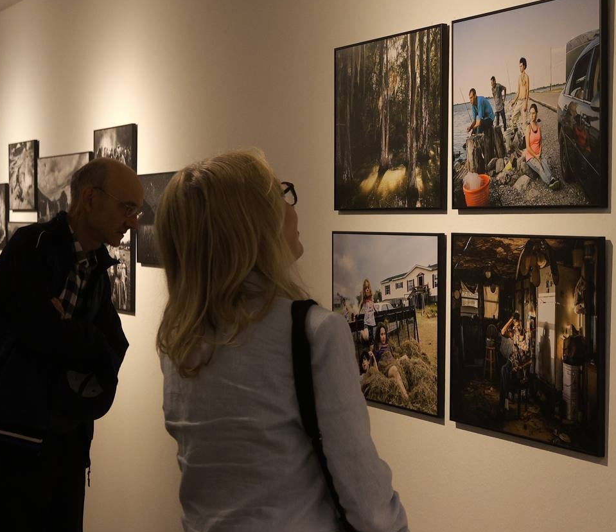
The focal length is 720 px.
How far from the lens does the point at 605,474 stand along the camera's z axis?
2.02 metres

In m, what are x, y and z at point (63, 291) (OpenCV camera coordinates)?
(-0.93, 0.10, 2.75)

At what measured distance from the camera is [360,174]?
8.83 feet

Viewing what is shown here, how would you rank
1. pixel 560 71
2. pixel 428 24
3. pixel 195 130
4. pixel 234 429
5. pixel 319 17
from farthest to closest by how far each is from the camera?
1. pixel 195 130
2. pixel 319 17
3. pixel 428 24
4. pixel 560 71
5. pixel 234 429

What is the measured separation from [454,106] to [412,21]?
1.29 ft

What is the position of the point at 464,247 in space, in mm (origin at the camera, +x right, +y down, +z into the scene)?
(511, -60, 2339)

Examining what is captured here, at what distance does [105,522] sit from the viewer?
446 centimetres

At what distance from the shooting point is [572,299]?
2.04m

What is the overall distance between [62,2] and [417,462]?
3.87 metres

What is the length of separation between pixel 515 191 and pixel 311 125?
1048mm

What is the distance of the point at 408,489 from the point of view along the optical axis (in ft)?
8.58

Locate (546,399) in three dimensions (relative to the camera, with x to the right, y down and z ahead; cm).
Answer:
(71, 40, 212)

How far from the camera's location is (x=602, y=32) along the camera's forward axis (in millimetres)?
1932

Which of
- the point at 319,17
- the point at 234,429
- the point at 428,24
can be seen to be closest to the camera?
the point at 234,429

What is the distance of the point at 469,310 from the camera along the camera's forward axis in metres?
2.32

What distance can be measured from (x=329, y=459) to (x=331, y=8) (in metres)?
2.06

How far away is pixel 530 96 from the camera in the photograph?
2108 mm

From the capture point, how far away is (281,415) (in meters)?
1.33

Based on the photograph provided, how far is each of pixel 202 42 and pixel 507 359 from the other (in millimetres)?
2267

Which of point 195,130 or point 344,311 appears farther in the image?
point 195,130

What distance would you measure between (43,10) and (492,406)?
4.28 m
